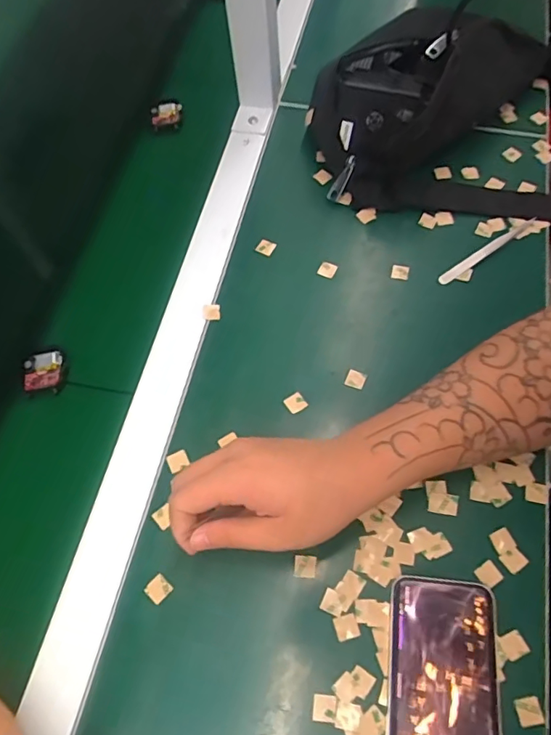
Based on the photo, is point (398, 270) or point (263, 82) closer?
point (398, 270)

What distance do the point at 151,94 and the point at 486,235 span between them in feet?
1.59

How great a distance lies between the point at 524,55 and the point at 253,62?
289 mm

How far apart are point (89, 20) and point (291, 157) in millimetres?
330

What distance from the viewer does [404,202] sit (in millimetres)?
526

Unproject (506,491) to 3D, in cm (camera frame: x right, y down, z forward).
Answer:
(17.9, 9.6, 38.7)

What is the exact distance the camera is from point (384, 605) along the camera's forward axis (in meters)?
0.35

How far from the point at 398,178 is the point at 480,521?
0.34m

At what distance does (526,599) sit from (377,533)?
11.4cm

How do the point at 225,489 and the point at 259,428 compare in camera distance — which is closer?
the point at 225,489

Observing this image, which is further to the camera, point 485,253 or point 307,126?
point 307,126

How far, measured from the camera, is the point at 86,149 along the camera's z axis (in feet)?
2.66

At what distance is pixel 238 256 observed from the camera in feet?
1.67

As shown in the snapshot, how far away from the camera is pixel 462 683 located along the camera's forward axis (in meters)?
0.32

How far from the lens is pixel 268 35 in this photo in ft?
1.79

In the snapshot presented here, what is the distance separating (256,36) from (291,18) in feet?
1.60

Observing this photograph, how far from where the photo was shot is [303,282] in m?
0.50

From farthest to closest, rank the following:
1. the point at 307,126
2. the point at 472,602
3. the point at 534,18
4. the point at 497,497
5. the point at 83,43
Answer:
the point at 534,18
the point at 83,43
the point at 307,126
the point at 497,497
the point at 472,602

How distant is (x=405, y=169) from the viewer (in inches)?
20.41

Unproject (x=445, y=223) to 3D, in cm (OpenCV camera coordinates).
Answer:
(17.1, -14.4, 52.2)

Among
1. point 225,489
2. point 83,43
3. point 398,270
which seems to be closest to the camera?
point 225,489

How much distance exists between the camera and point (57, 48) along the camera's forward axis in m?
0.72

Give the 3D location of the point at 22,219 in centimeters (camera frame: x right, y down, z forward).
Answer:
(-41.6, -24.2, 89.8)
